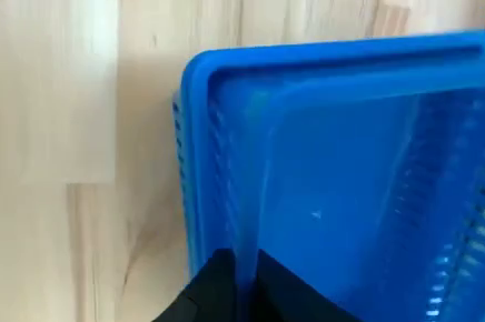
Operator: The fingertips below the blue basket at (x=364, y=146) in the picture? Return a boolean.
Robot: True
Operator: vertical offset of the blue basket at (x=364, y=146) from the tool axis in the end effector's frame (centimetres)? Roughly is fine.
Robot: Up by 2 cm
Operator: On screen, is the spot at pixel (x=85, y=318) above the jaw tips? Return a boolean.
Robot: False
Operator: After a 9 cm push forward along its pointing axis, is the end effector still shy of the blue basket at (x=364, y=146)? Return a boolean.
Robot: False
